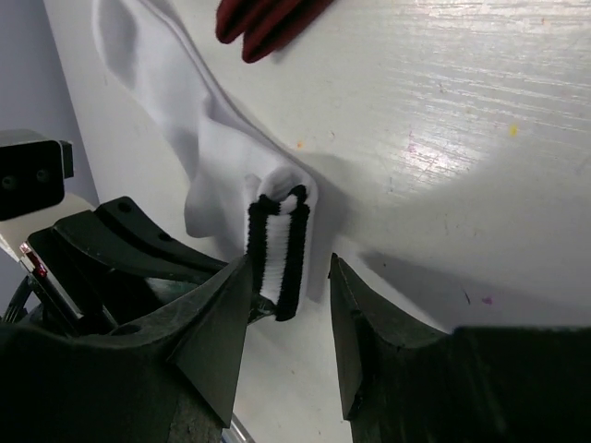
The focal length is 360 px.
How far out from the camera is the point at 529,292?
0.338 feet

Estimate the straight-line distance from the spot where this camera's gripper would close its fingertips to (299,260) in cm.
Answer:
1.5

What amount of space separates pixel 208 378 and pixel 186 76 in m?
0.194

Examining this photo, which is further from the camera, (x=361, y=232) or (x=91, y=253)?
(x=91, y=253)

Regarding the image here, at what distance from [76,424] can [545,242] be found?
10.8cm

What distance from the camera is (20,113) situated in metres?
0.534

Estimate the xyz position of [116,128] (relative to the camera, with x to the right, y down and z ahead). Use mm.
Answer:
(-204, -100, 396)

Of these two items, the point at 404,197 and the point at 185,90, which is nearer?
the point at 404,197

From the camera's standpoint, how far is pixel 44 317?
8.60 inches

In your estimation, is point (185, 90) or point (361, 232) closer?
point (361, 232)

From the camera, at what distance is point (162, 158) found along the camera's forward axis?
0.310 m

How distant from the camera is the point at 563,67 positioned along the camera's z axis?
0.082 meters

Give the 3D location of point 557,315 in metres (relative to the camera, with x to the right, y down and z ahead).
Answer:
(0.070, 0.026, 0.099)

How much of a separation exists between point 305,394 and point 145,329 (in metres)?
0.187

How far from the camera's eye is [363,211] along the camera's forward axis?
0.145 metres

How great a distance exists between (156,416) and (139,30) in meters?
0.259

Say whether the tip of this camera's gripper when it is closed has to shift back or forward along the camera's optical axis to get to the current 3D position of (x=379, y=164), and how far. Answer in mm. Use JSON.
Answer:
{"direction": "back", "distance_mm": 18}

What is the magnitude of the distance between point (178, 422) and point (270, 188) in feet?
0.321

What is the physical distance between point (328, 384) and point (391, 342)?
0.530 ft

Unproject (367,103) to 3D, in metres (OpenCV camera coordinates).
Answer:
(0.023, -0.041, 0.127)

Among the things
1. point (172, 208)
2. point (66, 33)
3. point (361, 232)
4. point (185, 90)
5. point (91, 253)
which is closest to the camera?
point (361, 232)

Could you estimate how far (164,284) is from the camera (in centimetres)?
19.4

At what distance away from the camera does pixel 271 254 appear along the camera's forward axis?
15.6 cm

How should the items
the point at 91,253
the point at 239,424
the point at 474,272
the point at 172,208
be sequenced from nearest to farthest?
1. the point at 474,272
2. the point at 91,253
3. the point at 172,208
4. the point at 239,424

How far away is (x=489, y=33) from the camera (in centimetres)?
9.1

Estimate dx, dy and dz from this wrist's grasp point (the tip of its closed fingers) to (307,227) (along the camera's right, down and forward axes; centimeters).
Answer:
(0.7, -1.5, 0.6)

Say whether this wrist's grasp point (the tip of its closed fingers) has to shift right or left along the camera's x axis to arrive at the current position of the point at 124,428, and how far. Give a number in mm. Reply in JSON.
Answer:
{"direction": "left", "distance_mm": 21}
